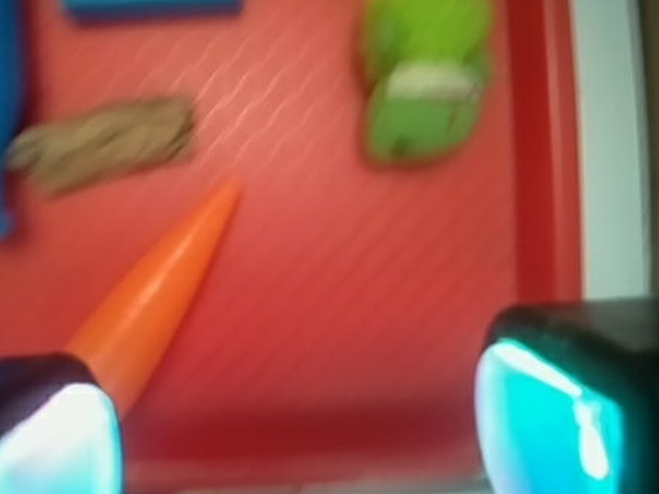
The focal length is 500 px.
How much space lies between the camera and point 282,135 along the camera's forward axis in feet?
0.580

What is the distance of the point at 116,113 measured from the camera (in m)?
0.161

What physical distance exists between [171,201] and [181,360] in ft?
0.189

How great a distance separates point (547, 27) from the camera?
0.170m

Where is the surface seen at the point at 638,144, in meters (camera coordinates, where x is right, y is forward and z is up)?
(0.124, 0.197, 0.041)

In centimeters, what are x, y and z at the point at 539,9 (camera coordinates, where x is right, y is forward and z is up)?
(7.6, 17.1, 8.4)

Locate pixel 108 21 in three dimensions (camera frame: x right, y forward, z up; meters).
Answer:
(-0.078, 0.163, 0.080)

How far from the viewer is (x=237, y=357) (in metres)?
0.182

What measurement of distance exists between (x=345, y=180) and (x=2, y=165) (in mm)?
117

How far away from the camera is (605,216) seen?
0.197 meters

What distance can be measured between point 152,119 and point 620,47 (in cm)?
18.3

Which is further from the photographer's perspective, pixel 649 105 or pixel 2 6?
pixel 649 105

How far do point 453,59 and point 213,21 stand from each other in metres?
0.085

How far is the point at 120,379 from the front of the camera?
0.521ft

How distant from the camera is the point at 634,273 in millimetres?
201

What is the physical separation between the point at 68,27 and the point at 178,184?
6.9 cm

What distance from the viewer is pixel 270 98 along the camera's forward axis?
0.175 meters

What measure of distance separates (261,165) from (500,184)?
91mm

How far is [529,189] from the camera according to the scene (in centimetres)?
18.6
